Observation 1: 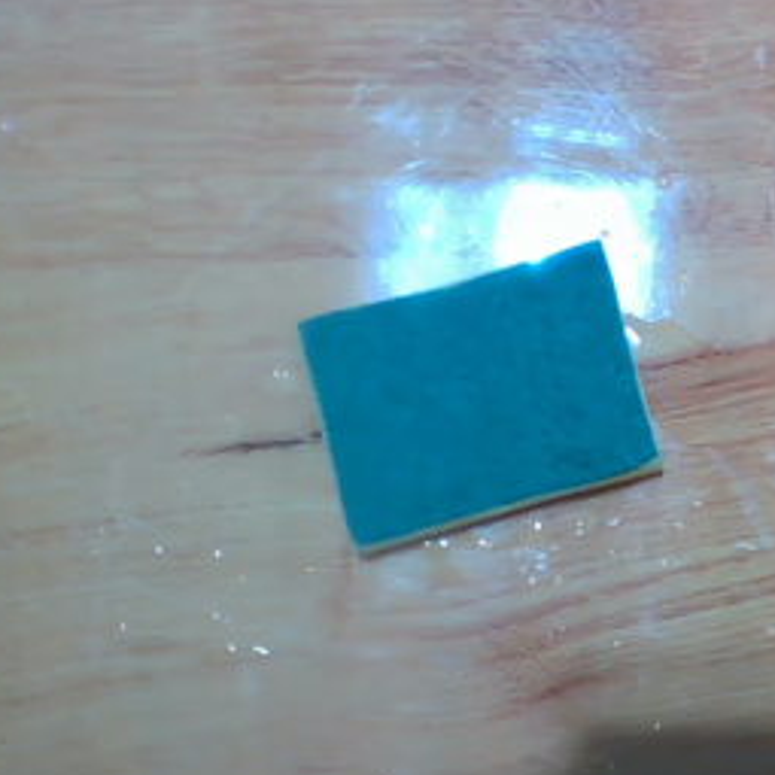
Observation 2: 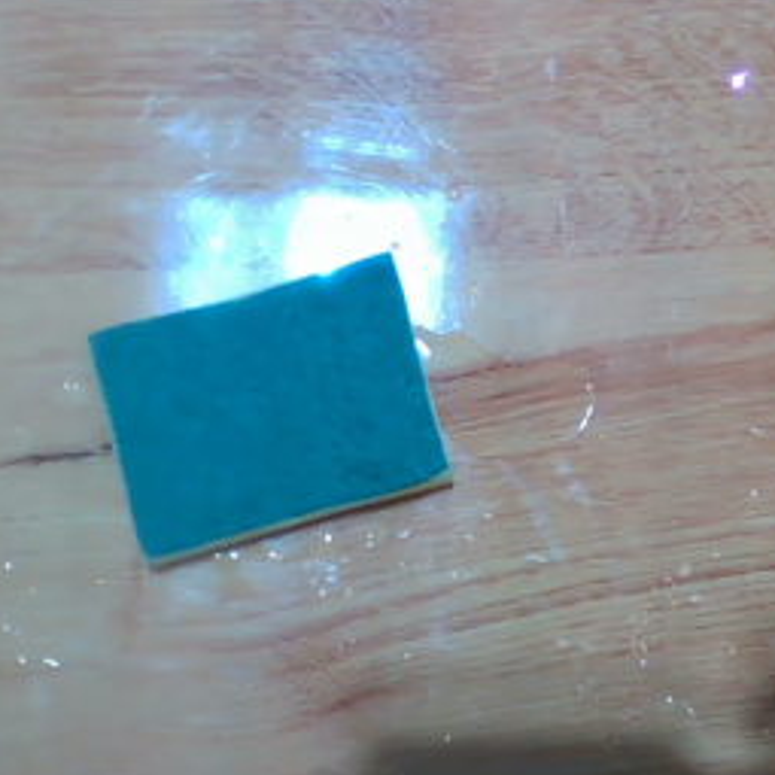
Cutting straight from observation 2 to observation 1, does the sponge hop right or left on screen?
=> right
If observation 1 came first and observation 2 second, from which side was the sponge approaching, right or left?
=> right
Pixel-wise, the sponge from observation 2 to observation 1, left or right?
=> right
